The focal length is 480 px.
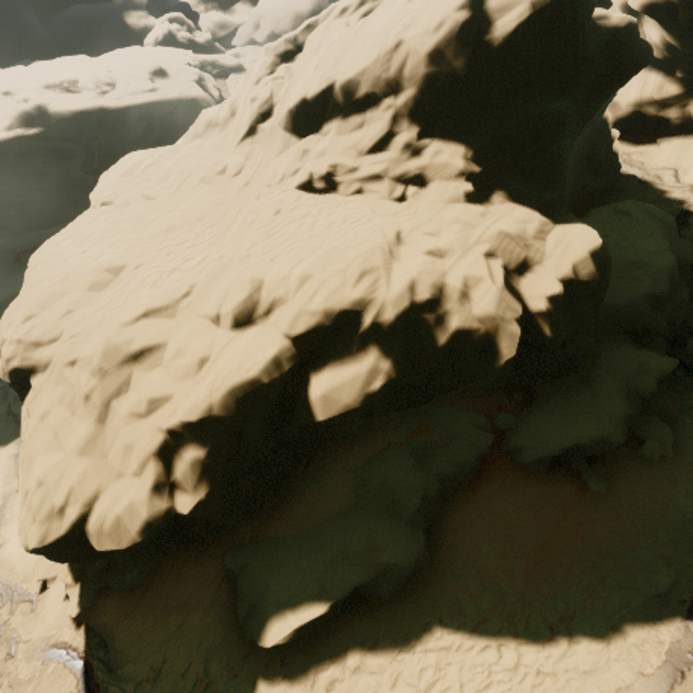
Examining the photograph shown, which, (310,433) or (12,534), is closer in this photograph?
(310,433)

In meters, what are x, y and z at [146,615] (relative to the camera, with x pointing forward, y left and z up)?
(12.65, 5.19, -6.81)

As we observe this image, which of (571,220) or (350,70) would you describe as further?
(350,70)

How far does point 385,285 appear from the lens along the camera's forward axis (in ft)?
37.6

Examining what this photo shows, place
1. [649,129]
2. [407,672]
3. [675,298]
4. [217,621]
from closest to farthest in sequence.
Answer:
[407,672], [217,621], [675,298], [649,129]

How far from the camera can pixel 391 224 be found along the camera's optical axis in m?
12.6

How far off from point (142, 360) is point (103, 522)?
13.0 feet

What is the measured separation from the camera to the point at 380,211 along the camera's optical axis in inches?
530

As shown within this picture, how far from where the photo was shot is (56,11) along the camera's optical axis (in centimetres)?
6327

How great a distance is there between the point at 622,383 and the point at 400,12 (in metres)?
12.6

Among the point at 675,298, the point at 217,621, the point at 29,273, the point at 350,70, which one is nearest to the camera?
the point at 217,621

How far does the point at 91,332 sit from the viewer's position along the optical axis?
43.7 ft

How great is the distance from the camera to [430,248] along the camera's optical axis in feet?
39.6

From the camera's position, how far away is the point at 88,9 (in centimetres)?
6165

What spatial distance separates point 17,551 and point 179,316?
46.8 ft

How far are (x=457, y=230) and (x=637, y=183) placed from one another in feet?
55.9

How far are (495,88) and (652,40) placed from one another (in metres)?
18.7

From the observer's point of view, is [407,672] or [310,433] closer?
[407,672]

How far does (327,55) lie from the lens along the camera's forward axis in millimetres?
16025

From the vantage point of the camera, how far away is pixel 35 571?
16270 mm

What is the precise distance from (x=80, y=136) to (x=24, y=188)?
21.8 ft

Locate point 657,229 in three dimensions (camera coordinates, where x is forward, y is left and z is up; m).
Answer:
(17.78, -10.79, 4.22)

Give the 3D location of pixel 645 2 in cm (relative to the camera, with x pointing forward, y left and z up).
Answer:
(2233, -1367, 1595)
